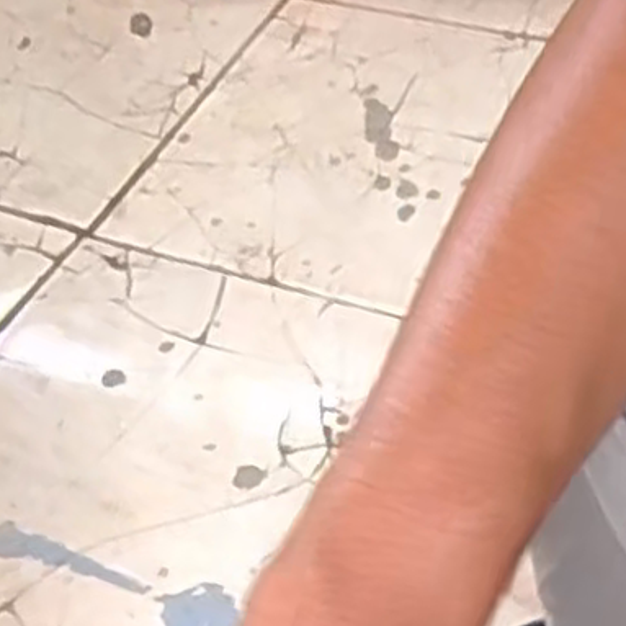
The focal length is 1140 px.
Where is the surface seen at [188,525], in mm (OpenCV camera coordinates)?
(-88, 151, 803)

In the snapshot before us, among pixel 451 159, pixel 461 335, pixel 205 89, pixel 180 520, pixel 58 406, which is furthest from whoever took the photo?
pixel 205 89

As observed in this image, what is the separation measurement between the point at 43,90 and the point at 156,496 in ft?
1.771

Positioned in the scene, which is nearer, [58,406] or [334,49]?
[58,406]

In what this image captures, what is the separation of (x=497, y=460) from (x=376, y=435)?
2.8cm

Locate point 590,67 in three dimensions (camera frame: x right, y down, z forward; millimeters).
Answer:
(64, -56, 268)

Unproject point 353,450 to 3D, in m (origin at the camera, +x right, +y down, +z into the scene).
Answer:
(0.010, 0.032, 0.264)

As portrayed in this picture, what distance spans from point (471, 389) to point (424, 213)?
0.771 meters

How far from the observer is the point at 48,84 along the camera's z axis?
1.204 metres

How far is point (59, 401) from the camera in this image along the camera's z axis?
2.952ft

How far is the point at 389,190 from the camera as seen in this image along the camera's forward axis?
3.429 ft

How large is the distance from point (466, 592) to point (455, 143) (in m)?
0.861

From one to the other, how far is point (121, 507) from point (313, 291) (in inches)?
10.03

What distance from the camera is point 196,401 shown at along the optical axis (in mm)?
887

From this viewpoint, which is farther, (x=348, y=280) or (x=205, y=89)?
(x=205, y=89)

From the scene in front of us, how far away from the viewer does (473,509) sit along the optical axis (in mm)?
252

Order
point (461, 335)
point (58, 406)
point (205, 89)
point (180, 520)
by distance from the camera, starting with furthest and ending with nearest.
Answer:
point (205, 89) → point (58, 406) → point (180, 520) → point (461, 335)

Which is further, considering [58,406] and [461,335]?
[58,406]

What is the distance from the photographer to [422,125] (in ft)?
3.599

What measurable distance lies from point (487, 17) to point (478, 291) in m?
1.016

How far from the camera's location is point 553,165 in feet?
0.867

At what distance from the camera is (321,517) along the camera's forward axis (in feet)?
0.853

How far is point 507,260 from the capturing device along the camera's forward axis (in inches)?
10.33
